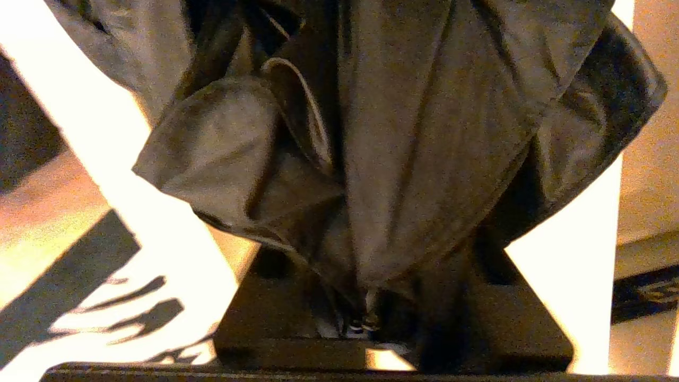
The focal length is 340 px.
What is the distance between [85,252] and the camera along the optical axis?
0.578 metres

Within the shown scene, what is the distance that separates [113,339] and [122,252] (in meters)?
0.190

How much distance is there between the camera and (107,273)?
0.603 m

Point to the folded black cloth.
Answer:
[382,138]

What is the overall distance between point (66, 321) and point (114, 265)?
5.71 inches

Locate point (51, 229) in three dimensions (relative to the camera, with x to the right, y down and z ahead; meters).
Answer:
(-0.467, 0.060, 0.549)

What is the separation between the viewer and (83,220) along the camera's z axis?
55.2 centimetres

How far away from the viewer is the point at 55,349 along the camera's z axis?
630 mm

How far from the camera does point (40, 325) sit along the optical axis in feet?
2.002

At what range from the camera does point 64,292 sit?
1.980 ft

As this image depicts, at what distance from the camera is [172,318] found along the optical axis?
26.31 inches

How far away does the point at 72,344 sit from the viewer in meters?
0.627

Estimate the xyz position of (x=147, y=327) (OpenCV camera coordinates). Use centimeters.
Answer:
(-37.2, 26.1, 65.7)
